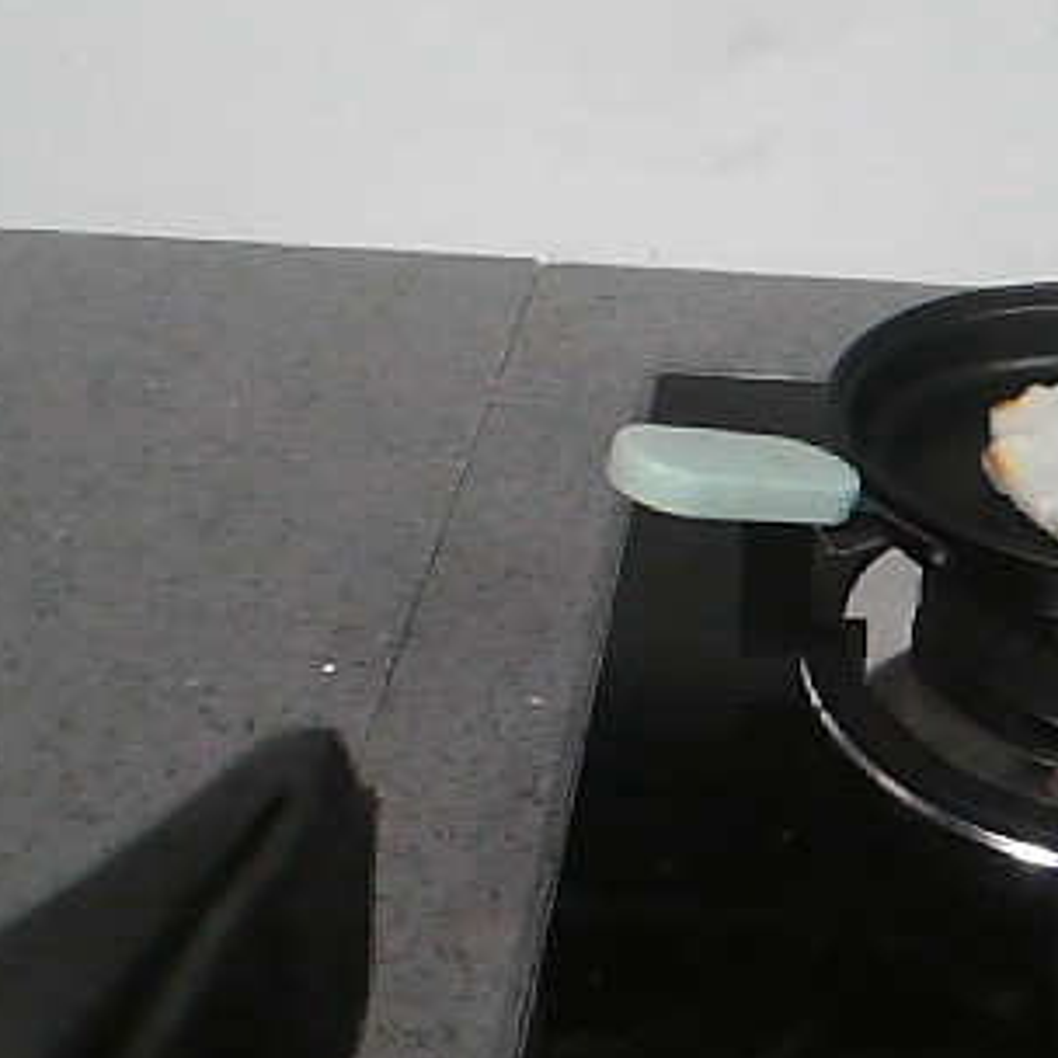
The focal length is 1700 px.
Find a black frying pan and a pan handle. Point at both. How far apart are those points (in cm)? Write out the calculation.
Black frying pan: at (920, 381), depth ≈ 50.4 cm
Pan handle: at (673, 468), depth ≈ 37.8 cm
Gap across the image ≈ 7.2 cm
Depth gap = 50.4 − 37.8 = 12.6 cm
Distance = √(gap across the image² + depth gap²) = √(7.2² + 12.6²) = 14.5 cm
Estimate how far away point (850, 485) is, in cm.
40.2
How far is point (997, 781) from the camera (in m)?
0.45
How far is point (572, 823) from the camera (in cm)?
44.8
